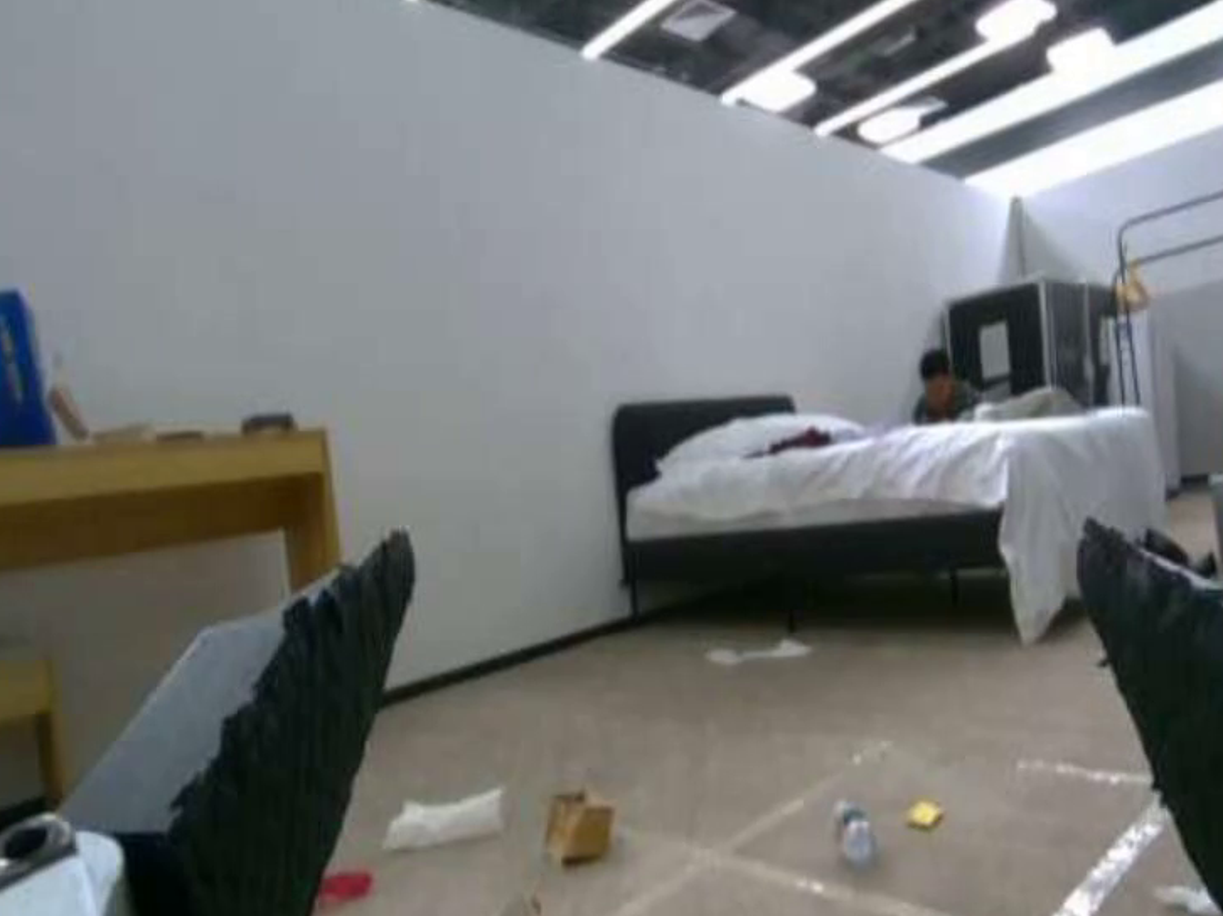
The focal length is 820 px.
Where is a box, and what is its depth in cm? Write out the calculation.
Location: (578, 820)
Edge pixels: (548, 828), (612, 828)
Apparent size = 612 - 548 = 64 px
Physical size ~ 13.2 cm
Distance from the camera = focal length * physical size / apparent size = 820 * 13.2 / 64 = 169.1 cm
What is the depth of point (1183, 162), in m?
6.29
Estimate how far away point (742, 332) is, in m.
4.70
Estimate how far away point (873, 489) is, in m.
3.04
